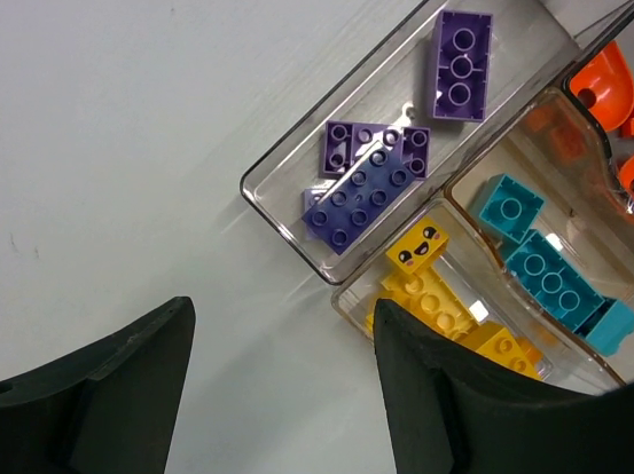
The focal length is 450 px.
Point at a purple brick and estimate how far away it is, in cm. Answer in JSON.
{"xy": [462, 33], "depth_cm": 26.5}
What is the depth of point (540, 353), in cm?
29.3
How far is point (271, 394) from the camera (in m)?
0.300
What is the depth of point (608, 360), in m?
0.302
